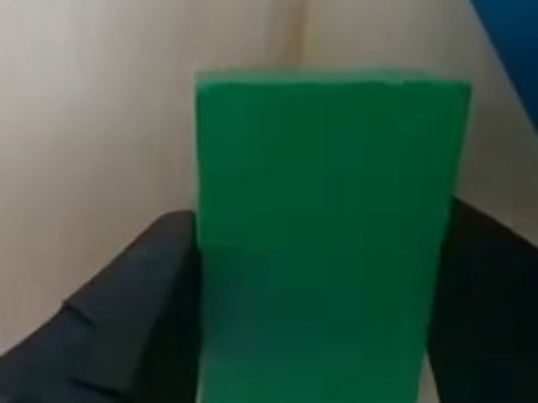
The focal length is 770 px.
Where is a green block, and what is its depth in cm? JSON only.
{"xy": [329, 147], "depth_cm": 8.1}
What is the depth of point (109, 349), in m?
0.066
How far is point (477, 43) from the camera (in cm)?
10.3
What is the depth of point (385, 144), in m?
0.081
